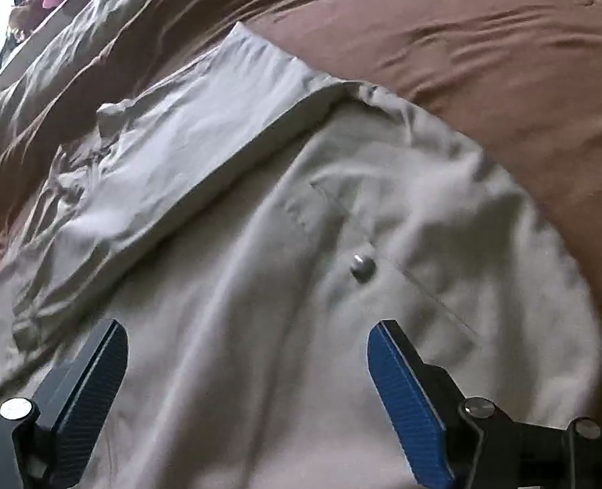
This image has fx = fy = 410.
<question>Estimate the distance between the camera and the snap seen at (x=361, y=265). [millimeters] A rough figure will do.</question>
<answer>The depth is 247 mm.</answer>
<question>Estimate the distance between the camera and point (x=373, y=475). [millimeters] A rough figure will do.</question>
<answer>The depth is 180 mm.</answer>
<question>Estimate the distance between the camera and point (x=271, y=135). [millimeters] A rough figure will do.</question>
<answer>The depth is 360 mm.</answer>
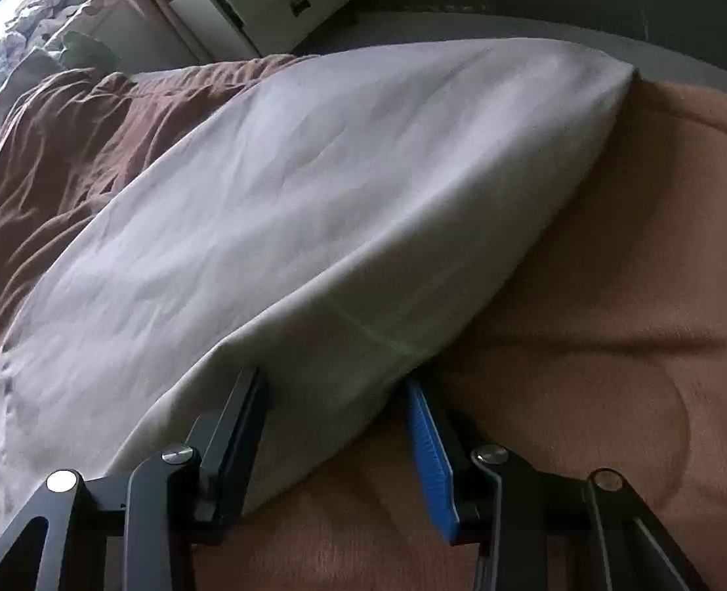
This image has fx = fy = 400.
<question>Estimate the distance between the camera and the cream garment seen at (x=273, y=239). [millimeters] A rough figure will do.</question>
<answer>The depth is 140 mm.</answer>
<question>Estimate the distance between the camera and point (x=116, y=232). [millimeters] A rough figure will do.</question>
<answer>The depth is 197 mm.</answer>
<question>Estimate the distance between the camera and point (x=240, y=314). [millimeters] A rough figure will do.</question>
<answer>The depth is 129 mm.</answer>
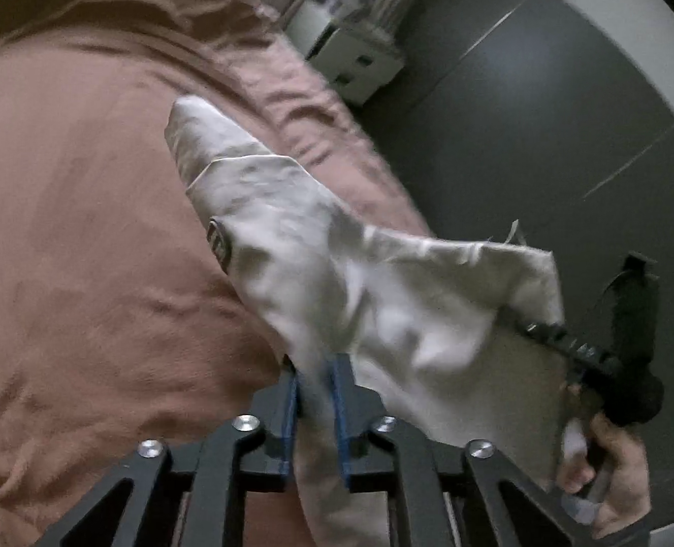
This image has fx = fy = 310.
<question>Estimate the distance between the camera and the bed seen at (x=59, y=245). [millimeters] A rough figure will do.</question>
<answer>The depth is 131 mm.</answer>
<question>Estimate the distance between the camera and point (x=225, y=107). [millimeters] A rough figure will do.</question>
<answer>The depth is 269 mm.</answer>
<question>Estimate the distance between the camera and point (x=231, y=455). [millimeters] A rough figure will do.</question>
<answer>The depth is 61 mm.</answer>
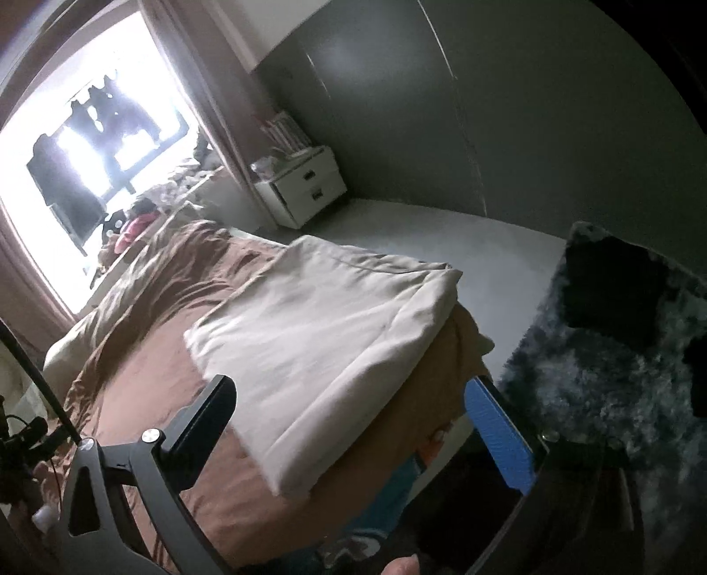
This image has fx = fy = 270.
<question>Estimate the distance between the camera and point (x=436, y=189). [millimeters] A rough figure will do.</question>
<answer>The depth is 1358 mm.</answer>
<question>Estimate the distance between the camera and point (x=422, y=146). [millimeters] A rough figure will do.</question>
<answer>The depth is 1195 mm.</answer>
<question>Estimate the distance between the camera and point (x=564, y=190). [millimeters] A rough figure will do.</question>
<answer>The depth is 787 mm.</answer>
